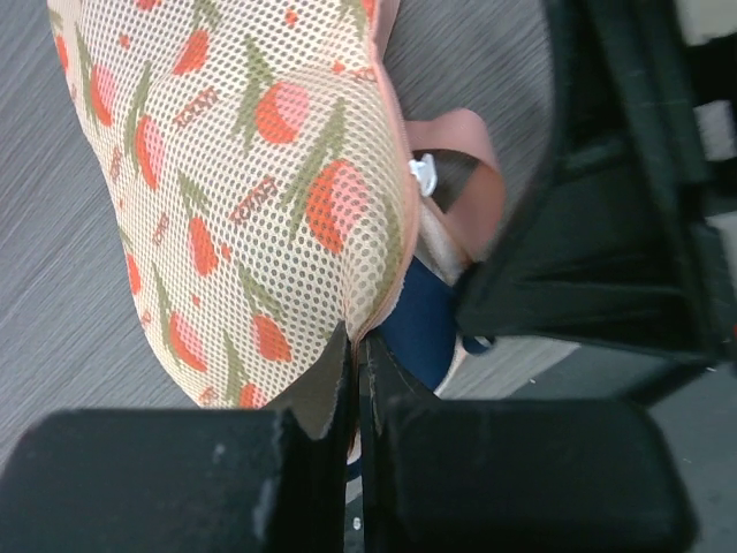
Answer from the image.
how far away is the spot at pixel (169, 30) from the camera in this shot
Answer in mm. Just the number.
190

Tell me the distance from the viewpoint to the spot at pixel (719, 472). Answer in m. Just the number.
0.199

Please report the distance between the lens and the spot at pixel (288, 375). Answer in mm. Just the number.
167

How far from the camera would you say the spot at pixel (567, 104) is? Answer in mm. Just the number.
91

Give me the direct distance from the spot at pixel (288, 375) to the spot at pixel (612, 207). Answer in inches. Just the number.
4.7

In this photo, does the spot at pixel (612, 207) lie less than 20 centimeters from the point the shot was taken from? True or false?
True

